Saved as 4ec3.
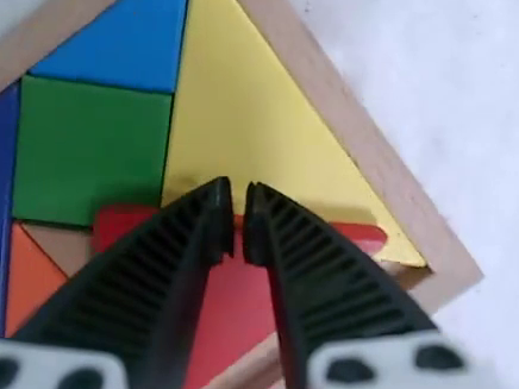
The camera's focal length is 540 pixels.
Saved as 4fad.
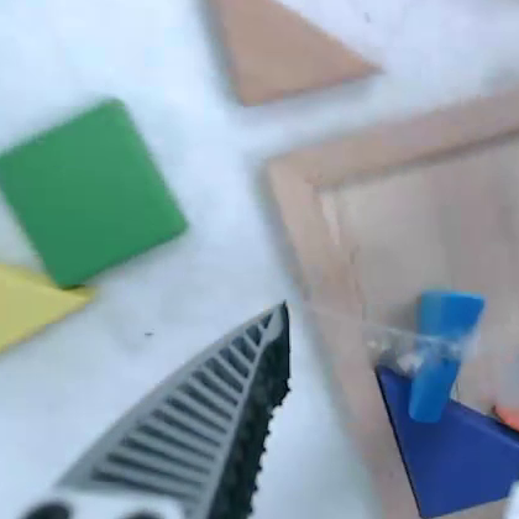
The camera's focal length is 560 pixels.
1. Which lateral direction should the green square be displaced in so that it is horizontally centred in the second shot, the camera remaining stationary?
right
